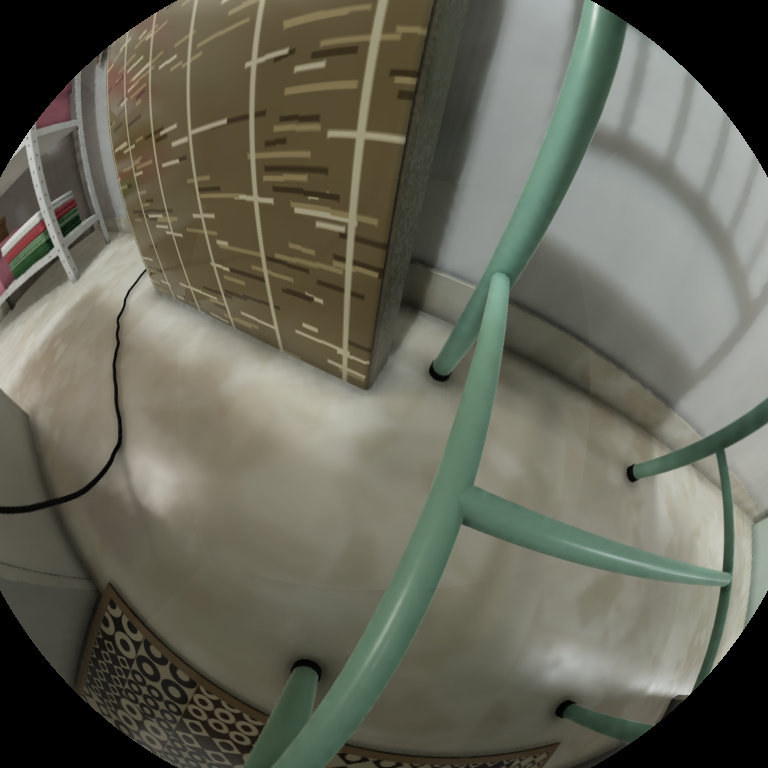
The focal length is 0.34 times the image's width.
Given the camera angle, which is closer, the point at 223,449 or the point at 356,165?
the point at 356,165

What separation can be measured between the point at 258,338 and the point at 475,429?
307mm

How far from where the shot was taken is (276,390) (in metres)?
0.284

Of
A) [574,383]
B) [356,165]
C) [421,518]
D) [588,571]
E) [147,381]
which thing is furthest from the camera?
[574,383]

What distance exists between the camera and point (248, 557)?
179 millimetres

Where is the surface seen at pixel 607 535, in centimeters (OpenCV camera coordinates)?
(29.6, 20.1, 21.6)

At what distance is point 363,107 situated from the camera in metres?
0.085

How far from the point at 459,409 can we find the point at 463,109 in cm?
31.9

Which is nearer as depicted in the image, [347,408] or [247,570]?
[247,570]

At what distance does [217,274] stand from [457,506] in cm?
32.5

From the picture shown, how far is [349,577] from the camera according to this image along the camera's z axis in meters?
0.186

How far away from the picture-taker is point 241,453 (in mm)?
235

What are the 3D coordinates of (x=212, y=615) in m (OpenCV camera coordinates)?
(-0.157, 0.212, 0.136)

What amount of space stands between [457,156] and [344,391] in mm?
308

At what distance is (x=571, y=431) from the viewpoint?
30.5 centimetres

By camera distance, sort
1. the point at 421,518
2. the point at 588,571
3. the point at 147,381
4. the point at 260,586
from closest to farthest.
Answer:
the point at 421,518
the point at 260,586
the point at 588,571
the point at 147,381

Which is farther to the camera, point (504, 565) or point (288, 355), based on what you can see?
point (288, 355)

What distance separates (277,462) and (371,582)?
14.5 centimetres

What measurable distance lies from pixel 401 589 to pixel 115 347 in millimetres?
528

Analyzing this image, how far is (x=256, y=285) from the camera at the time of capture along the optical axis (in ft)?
0.770

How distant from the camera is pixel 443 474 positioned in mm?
78

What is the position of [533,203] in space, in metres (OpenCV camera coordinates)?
(0.085, -0.103, 0.108)

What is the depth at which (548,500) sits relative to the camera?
0.245 meters
